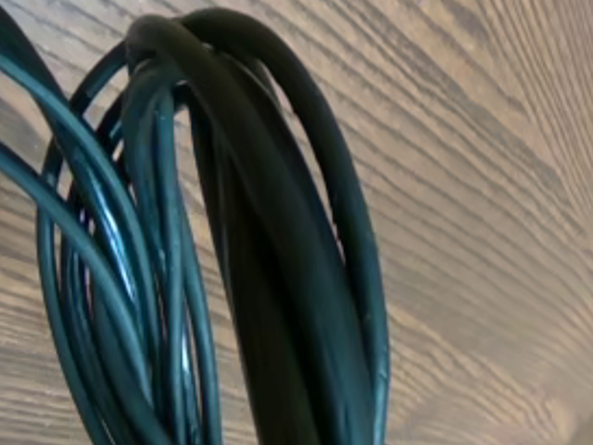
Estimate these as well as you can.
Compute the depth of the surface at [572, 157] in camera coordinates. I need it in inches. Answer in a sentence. Looking through the camera, the surface at [572, 157] is about 16 in away.
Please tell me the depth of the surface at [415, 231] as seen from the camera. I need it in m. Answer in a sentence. The range from the camera to the surface at [415, 231] is 0.35 m.
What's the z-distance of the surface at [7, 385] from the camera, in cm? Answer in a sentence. From the lens, the surface at [7, 385] is about 23 cm away.
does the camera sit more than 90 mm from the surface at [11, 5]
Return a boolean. true
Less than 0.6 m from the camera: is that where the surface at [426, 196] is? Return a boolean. true
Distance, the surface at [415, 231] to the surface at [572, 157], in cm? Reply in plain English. Straight-line distance, the surface at [415, 231] to the surface at [572, 157]: 14 cm.
